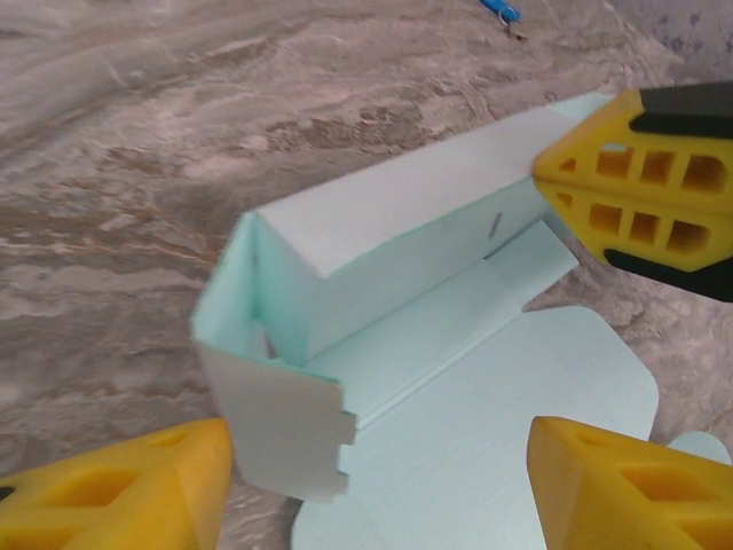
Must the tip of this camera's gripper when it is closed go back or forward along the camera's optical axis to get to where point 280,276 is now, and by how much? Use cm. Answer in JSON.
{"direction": "forward", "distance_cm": 4.9}

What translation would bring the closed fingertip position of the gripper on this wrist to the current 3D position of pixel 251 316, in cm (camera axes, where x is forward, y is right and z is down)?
(7.0, -4.5, -2.0)

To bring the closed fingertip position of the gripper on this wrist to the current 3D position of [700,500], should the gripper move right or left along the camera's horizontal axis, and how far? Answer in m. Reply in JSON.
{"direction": "right", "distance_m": 0.046}

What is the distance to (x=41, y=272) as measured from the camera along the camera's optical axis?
0.682ft

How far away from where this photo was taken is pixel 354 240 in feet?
0.436

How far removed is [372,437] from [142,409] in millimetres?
102

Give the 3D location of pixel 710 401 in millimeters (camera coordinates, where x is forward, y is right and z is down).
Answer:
(273, 208, 77)

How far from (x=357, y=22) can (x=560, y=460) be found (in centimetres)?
38.5

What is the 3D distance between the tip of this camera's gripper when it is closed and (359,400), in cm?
12.7

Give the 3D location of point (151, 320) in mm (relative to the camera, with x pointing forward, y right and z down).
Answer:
(210, -104, 21)

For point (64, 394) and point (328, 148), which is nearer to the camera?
point (64, 394)

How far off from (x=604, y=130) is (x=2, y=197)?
0.267 metres

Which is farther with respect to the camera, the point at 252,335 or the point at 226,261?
the point at 252,335

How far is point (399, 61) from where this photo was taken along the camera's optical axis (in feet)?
1.184

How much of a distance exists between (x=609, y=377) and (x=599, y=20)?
1.419 feet

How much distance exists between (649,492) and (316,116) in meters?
0.287

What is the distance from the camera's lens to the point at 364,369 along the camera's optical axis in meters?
0.226

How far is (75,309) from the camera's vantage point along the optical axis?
20.4 centimetres

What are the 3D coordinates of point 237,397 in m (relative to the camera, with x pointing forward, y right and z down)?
(0.130, -0.039, 0.035)

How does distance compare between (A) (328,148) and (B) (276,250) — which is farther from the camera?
(A) (328,148)

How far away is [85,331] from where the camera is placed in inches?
7.88

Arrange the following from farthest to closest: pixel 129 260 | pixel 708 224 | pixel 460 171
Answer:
pixel 129 260, pixel 460 171, pixel 708 224

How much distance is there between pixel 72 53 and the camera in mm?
277

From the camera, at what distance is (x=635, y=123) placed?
0.129m

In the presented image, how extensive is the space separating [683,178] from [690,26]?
0.555 metres

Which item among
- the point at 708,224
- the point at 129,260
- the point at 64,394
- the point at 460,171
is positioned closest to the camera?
the point at 708,224

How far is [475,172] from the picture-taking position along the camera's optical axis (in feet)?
0.534
